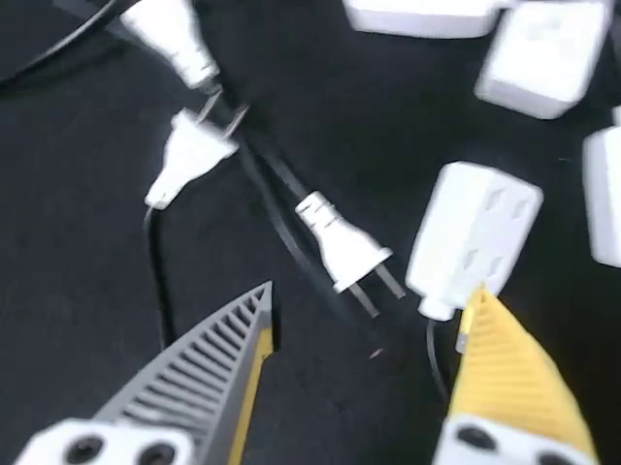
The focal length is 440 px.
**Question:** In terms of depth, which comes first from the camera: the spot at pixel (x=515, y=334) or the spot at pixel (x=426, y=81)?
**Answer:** The spot at pixel (x=515, y=334) is closer to the camera.

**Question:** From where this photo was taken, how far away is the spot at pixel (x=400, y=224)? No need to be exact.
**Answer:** It's about 18 cm away.

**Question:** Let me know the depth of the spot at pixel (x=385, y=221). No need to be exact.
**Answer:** Its depth is about 18 cm.

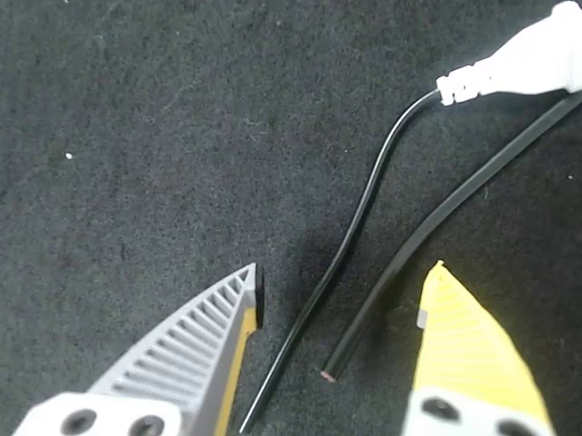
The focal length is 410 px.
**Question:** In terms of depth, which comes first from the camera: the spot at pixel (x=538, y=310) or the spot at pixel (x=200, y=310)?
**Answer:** The spot at pixel (x=200, y=310) is closer to the camera.

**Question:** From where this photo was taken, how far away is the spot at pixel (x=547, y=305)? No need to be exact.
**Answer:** It's about 13 cm away.

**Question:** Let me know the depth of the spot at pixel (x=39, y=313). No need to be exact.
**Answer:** Its depth is about 15 cm.

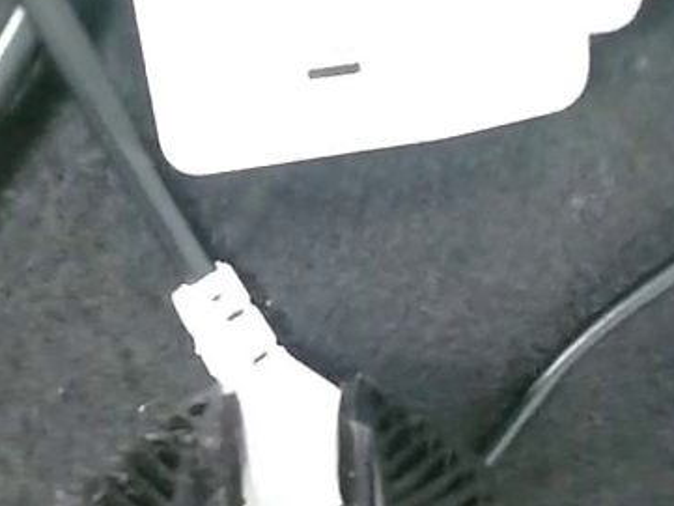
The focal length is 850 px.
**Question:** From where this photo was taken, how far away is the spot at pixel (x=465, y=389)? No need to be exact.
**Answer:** It's about 13 cm away.

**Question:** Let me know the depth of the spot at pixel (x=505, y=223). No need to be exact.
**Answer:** Its depth is about 12 cm.

